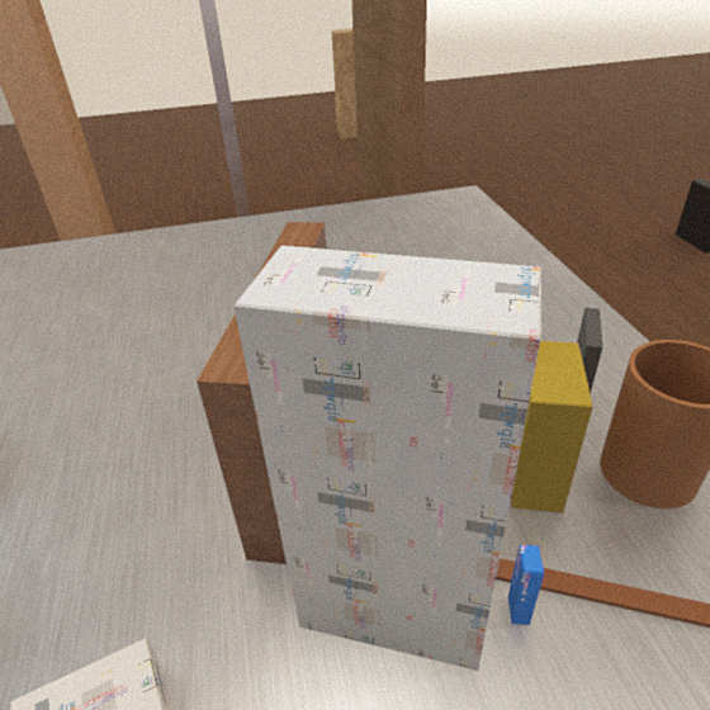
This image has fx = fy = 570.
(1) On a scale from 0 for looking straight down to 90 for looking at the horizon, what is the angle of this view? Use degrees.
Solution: 53°.
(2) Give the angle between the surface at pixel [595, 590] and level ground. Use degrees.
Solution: 0°.
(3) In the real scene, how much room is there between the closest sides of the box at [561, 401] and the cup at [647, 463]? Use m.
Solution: 0.03m.
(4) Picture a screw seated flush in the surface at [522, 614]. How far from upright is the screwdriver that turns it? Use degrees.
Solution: 90°.
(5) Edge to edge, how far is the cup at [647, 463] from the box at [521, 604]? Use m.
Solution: 0.11m.
